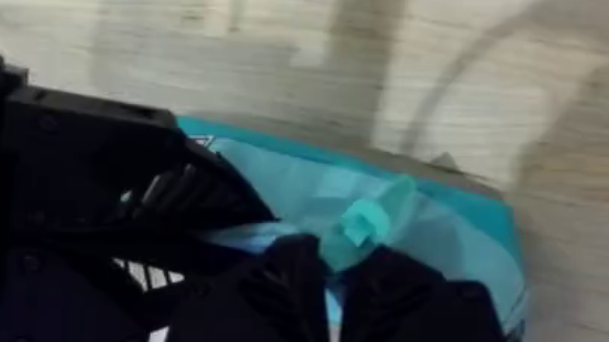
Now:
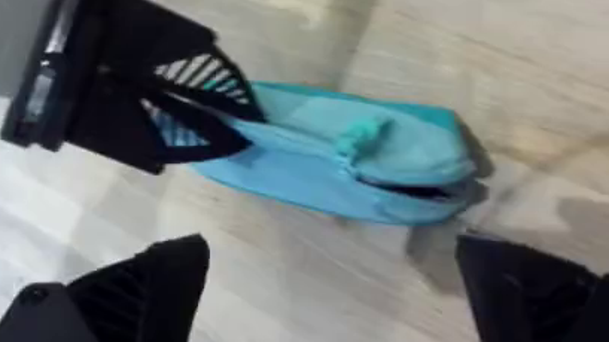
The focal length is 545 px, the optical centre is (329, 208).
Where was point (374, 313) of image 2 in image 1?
out of view
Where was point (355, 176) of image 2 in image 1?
moved
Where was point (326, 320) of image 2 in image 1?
out of view
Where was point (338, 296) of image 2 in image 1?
out of view
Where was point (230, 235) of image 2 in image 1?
out of view
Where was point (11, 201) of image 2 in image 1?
out of view
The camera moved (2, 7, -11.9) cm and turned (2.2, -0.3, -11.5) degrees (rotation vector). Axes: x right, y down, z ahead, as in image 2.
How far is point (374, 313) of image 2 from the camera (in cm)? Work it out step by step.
Match in image 1: out of view, so can't triangulate
Depth: about 40.1 cm
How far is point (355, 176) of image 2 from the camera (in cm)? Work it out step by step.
Match in image 1: it moved, so can't triangulate
Depth: about 29.8 cm
